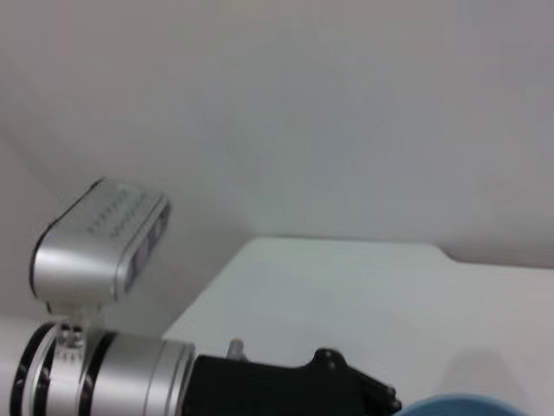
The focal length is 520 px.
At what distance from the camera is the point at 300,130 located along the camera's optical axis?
1.847ft

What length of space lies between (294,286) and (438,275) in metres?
0.198

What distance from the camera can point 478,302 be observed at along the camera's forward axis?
1.552ft

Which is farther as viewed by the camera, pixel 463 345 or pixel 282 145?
pixel 282 145

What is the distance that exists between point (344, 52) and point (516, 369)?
28.8 centimetres

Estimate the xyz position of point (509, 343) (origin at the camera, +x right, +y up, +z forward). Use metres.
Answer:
(0.180, -0.107, 0.422)

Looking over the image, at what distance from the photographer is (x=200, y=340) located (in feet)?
2.300

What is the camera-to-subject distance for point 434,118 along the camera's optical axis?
449 mm

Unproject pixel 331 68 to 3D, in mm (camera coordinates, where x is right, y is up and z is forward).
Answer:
(44, 126, 473)

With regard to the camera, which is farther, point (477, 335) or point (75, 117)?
point (75, 117)

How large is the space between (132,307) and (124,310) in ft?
0.064

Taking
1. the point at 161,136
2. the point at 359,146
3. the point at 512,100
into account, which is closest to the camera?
the point at 512,100

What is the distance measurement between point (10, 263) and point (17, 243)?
0.041m

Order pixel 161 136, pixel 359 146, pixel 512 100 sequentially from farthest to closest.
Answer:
1. pixel 161 136
2. pixel 359 146
3. pixel 512 100

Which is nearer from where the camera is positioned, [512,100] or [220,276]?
[512,100]

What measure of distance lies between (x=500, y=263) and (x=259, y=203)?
1.078 feet

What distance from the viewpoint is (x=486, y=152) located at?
44.3 cm

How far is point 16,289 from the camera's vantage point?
1062 millimetres

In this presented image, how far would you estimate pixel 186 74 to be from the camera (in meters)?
0.600

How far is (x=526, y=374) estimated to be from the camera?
0.392 metres

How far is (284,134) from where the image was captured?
585mm

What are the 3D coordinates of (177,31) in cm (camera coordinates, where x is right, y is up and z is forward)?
(-11.0, 18.5, 55.1)

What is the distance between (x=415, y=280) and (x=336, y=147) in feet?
0.527
